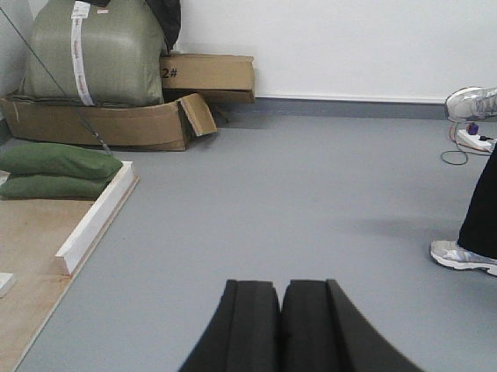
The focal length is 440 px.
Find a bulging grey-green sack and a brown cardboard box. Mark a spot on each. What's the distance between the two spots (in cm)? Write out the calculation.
Bulging grey-green sack: at (119, 37), depth: about 202.5 cm
Brown cardboard box: at (223, 78), depth: about 231.3 cm
Difference across the image: about 45.3 cm
Depth difference = 231.3 - 202.5 = 28.8 cm
Distance = sqrt(difference across the image^2 + depth difference^2) = sqrt(45.3^2 + 28.8^2) = 53.7 cm
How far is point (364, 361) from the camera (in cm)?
9.1
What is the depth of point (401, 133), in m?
2.502
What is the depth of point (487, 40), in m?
2.397
